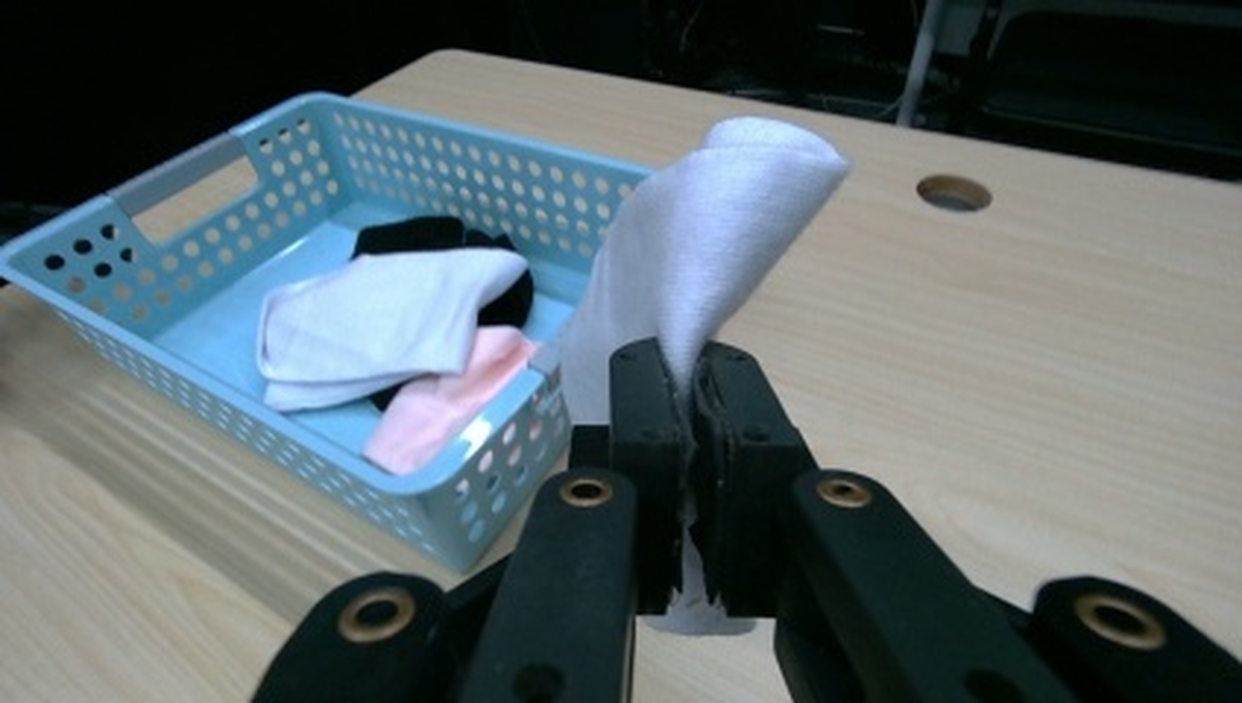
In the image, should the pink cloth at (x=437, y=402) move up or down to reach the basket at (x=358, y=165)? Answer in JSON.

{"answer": "up"}

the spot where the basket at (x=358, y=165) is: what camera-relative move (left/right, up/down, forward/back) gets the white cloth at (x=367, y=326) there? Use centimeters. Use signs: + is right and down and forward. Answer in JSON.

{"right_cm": -5.2, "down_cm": -11.8, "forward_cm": 11.4}

